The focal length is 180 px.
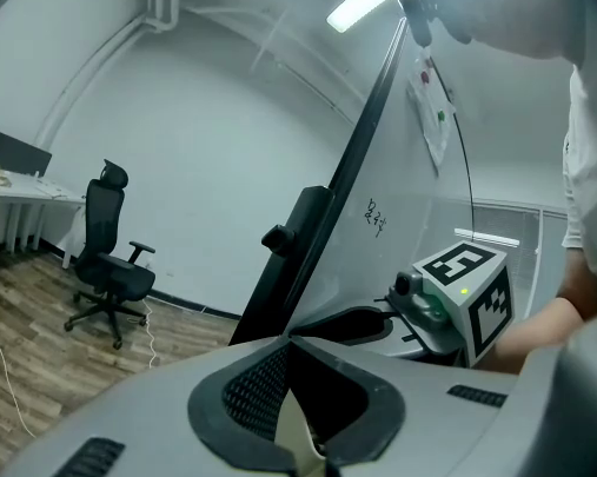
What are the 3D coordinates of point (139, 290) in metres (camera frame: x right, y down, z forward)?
(-1.105, 0.349, 0.944)

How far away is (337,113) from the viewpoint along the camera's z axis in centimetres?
251.6

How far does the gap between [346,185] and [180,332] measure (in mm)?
1929

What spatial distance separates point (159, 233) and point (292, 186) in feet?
5.582

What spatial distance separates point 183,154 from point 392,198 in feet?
6.882

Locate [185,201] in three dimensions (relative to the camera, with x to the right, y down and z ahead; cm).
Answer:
(-121.2, -41.0, 170.3)

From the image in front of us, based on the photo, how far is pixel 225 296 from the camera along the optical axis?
210.1 cm

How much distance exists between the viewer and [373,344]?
0.114m

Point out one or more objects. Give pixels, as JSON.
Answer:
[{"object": "black office chair", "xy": [107, 263]}]

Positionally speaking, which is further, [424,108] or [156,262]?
[156,262]

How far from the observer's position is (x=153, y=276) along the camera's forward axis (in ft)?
4.065

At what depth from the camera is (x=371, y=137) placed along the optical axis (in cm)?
18.9

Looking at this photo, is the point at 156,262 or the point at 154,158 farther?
the point at 156,262

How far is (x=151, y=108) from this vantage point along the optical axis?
1.308 meters

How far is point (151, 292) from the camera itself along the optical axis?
161.6 cm

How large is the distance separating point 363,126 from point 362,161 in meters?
0.044

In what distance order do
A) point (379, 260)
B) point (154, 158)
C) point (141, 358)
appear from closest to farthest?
point (379, 260) < point (141, 358) < point (154, 158)

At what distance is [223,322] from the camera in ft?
6.594
